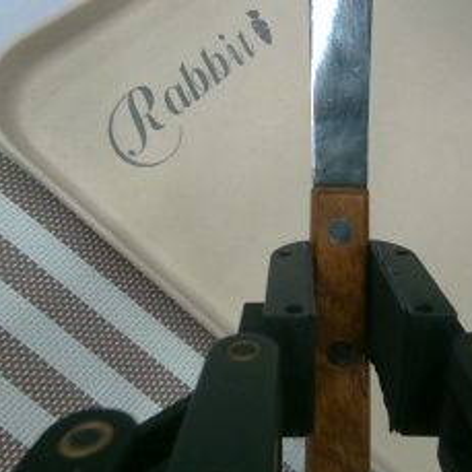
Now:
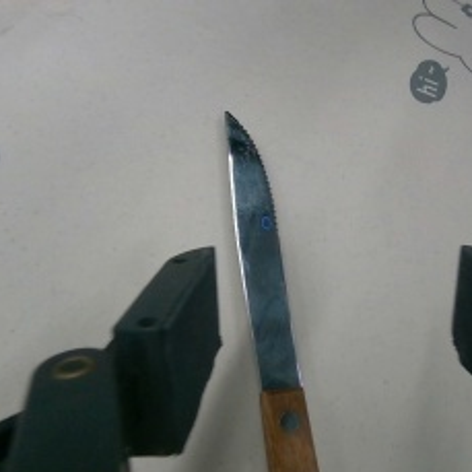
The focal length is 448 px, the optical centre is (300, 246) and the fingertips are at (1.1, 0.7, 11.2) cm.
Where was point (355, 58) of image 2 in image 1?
out of view
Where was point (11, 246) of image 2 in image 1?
[278, 103]
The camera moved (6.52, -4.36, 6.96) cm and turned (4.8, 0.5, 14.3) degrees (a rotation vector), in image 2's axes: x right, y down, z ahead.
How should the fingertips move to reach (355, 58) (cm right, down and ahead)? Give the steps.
Match in image 1: out of view, so can't triangulate
Depth by eye ≈ 21.3 cm
Right of the camera = (x − centre x) × depth ÷ focal length = (355 − 300) × 21.3 ÷ 448 = 2.6 cm
Down from the camera = (y − centre y) × depth ÷ focal length = (58 − 246) × 21.3 ÷ 448 = -8.9 cm
Offset = (right, down, depth) − fingertips = (2.6, -8.9, 21.3) − (1.1, 0.7, 11.2) = (1.5, -9.6, 10.1) cm
Would the fingertips close on that exact spot? no
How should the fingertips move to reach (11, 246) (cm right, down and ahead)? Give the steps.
Match in image 1: (278, 103)
Lens distortion: small
With the camera's turn undone = (278, 103) rotated by (-4.8, -0.5, -14.3) degrees = (245, 153)
Shift in x = 245 − 11 = 234 px
Pixels from centre = 245 − 300 = -55 px
Depth = (focal length × move right − pixels from centre × move ahead) ÷ shift = (448 × 6.52 − (-55) × 6.96) ÷ 234 = (2920.96 − (-382.8)) ÷ 234 = 3303.76 ÷ 234 = 14.1 cm
Right of the camera = (x − centre x) × depth ÷ focal length = (11 − 300) × 14.1 ÷ 448 = -9.1 cm
Down from the camera = (y − centre y) × depth ÷ focal length = (246 − 246) × 14.1 ÷ 448 = 0.0 cm
Offset = (right, down, depth) − fingertips = (-9.1, 0.0, 14.1) − (1.1, 0.7, 11.2) = (-10.2, -0.7, 2.9) cm
Would the fingertips close on that exact spot? no
